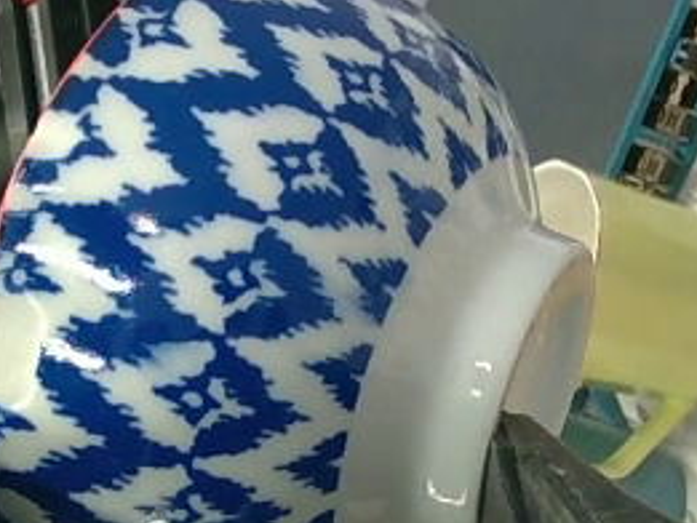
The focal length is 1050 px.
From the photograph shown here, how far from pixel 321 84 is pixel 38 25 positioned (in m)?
0.139

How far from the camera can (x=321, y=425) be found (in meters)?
0.121

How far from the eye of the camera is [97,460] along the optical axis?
11.9 centimetres

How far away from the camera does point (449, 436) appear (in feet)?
0.431

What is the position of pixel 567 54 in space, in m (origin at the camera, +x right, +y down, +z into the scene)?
(0.115, -0.109, 0.565)

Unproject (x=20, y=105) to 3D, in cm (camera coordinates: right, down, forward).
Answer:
(-7.8, -3.7, 24.6)

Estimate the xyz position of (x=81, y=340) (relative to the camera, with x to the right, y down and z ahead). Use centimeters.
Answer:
(-3.0, 0.9, 11.7)

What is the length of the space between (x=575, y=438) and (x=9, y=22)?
0.964 ft

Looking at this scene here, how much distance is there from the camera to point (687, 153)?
0.512 meters

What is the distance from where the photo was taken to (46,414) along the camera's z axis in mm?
119

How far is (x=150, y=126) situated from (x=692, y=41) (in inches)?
16.78

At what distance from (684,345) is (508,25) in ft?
0.952

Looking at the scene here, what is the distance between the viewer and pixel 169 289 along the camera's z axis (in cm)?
11.6

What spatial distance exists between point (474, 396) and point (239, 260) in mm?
35

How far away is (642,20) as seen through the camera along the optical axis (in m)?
0.512

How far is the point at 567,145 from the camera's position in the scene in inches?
21.29

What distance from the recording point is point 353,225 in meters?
0.122

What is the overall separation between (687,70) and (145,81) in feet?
1.387
